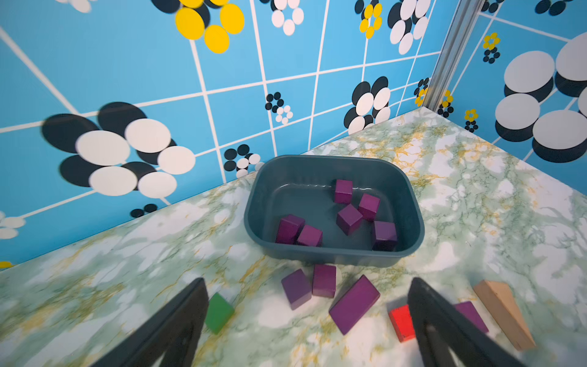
[INFO] the purple brick near (361, 296) max extent: 64 millimeters
[INFO] line length the orange block near (400, 317) to the purple brick near (361, 296): 48 millimeters
[INFO] range to the purple brick near (361, 296): 260 millimeters
